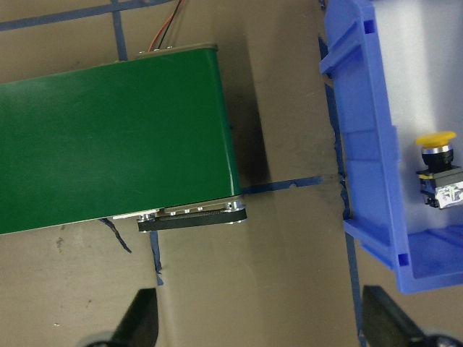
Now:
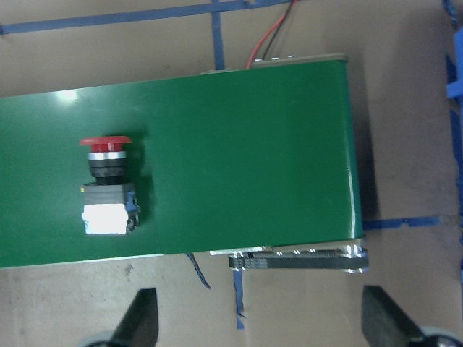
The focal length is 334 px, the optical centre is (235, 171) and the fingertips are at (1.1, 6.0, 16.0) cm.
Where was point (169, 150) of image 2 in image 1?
[78, 130]
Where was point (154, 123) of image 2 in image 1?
[64, 109]
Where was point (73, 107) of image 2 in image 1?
out of view
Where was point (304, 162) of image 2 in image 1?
[187, 135]
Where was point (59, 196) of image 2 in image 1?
out of view
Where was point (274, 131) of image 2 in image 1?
[160, 110]
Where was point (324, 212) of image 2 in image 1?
[206, 176]
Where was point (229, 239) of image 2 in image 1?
[129, 204]
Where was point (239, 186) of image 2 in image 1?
[134, 158]
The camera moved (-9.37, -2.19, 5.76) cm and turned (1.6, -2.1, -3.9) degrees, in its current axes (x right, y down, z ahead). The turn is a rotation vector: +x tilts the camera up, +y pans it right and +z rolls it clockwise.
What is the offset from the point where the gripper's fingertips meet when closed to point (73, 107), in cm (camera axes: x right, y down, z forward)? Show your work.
Match in image 1: out of view, so can't triangulate
Depth by eye ≈ 29.1 cm
Right of the camera = (x - centre x) × depth / focal length = (73 - 235) × 29.1 / 334 = -14.1 cm
Down from the camera = (y - centre y) × depth / focal length = (107 - 171) × 29.1 / 334 = -5.6 cm
From the fingertips = (right, down, depth) - fingertips = (-14.1, -5.6, 29.1) - (1.1, 6.0, 16.0) = (-15.2, -11.6, 13.1) cm
If I closed now, would that point be between the fingertips? no
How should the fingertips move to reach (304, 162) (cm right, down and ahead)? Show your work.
Match in image 1: (187, 135)
Lens distortion: small
Corrected for the turn = (187, 135) rotated by (-1.6, 2.1, 3.9) degrees = (202, 142)
Parallax in x = 202 - 304 = -102 px
Pixels from centre = 202 - 235 = -33 px
Depth = (focal length × move right - pixels from centre × move ahead) / parallax = (334 × (-9.37) - (-33) × 5.76) / (-102) = (-3129.58 - (-190.08)) / (-102) = -2939.5 / (-102) = 28.8 cm
Right of the camera = (x - centre x) × depth / focal length = (304 - 235) × 28.8 / 334 = 5.9 cm
Down from the camera = (y - centre y) × depth / focal length = (162 - 171) × 28.8 / 334 = -0.8 cm
From the fingertips = (right, down, depth) - fingertips = (5.9, -0.8, 28.8) - (1.1, 6.0, 16.0) = (4.8, -6.8, 12.8) cm
If I closed now, would that point be between the fingertips? no
